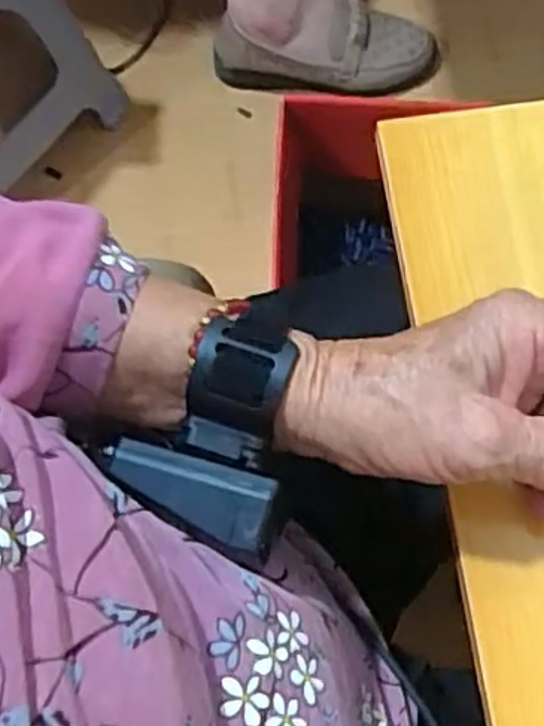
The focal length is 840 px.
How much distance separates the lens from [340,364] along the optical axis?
0.316 meters

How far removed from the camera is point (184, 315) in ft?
1.077

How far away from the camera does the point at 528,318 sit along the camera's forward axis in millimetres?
306

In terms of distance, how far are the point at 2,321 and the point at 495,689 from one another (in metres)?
0.248

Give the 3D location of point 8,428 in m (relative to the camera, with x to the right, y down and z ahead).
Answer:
(-0.095, 0.025, 0.310)

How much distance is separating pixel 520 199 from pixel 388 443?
0.167 metres

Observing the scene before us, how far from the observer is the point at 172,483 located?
12.80 inches

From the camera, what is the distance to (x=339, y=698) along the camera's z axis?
336mm

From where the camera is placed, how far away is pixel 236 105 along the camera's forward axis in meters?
1.030

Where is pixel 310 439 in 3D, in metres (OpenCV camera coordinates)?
(0.015, 0.030, 0.320)

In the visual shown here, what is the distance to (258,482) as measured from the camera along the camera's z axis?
315mm

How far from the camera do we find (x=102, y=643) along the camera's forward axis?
10.28 inches

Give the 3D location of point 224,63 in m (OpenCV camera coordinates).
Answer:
(-0.052, -0.342, 1.011)

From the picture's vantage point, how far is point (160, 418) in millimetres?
352

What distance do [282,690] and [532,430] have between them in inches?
5.32

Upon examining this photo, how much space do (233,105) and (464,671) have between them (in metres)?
0.743
